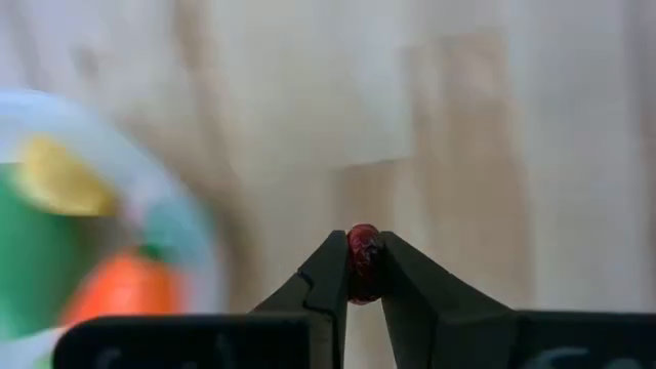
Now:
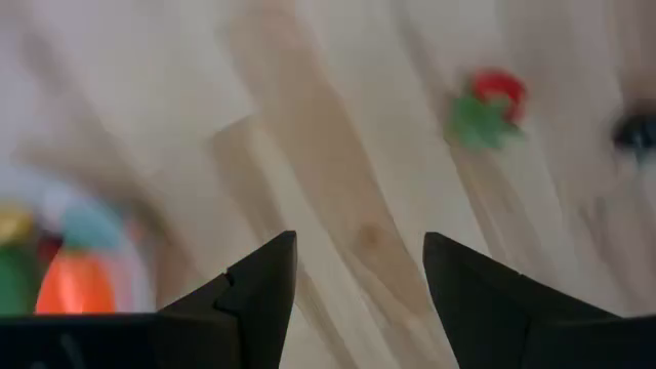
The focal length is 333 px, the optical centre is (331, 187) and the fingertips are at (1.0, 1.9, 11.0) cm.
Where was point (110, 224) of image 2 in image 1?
[198, 238]
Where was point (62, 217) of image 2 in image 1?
[146, 211]
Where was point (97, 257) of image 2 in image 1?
[171, 267]
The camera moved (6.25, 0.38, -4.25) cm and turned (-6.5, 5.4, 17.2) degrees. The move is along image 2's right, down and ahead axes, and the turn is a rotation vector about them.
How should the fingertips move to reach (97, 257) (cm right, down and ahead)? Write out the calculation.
Same point in image 1: (171, 267)
Lens distortion: small
Without the rotation = (171, 267) rotated by (6.5, -5.4, -17.2) degrees = (163, 280)
Disparity in x = 163 - 97 = 66 px
Pixels from centre = 163 - 331 = -168 px
Depth = (focal length * move right - pixels from centre * move ahead) / disparity = (333 * 6.25 - (-168) * (-4.25)) / 66 = (2081.25 - 714) / 66 = 1367.25 / 66 = 20.7 cm
Right of the camera ~ -14.7 cm
Down from the camera ~ 4.4 cm
From the fingertips = (right, down, depth) - fingertips = (-14.7, 4.4, 20.7) - (1.0, 1.9, 11.0) = (-15.7, 2.5, 9.7) cm
Between the fingers? no
